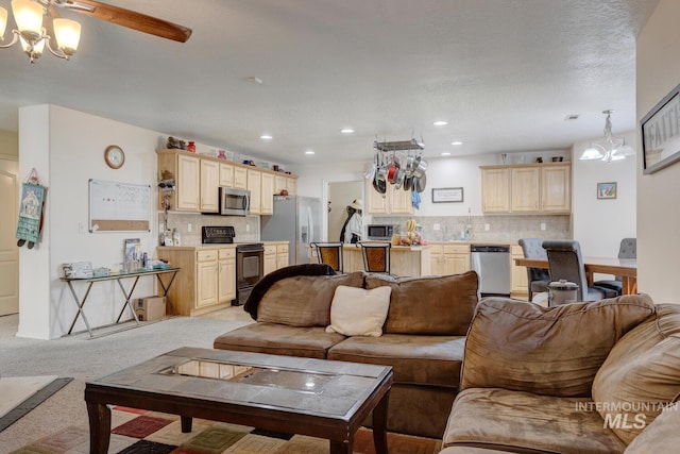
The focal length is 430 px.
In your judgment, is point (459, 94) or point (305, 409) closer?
point (305, 409)

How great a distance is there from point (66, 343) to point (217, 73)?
315cm

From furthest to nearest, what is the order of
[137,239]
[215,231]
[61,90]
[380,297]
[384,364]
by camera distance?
[215,231], [137,239], [61,90], [380,297], [384,364]

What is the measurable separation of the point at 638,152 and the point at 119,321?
18.7 feet

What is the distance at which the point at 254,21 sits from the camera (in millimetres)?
2764

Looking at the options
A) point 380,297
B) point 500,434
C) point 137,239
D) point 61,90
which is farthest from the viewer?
point 137,239

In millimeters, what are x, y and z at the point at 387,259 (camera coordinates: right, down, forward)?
(582, 405, 5340)

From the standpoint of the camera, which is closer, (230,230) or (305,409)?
(305,409)

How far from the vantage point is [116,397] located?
1886mm

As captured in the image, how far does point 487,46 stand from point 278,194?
17.9 ft

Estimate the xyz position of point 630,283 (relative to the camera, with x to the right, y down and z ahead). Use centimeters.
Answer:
(283, 55, 423)

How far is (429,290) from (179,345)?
9.14 ft

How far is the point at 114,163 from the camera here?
5328 millimetres

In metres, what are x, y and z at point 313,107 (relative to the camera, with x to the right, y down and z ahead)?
(-0.28, -1.30, 4.74)

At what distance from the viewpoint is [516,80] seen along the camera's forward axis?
12.7 ft

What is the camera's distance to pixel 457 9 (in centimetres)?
261

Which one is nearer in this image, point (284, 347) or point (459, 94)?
point (284, 347)

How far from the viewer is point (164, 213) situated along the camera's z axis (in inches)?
238

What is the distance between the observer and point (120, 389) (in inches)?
74.3

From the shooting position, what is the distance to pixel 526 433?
144 cm

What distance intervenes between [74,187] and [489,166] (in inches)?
240

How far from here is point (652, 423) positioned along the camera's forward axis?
109 centimetres

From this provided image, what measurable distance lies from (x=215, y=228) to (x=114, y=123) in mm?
2117
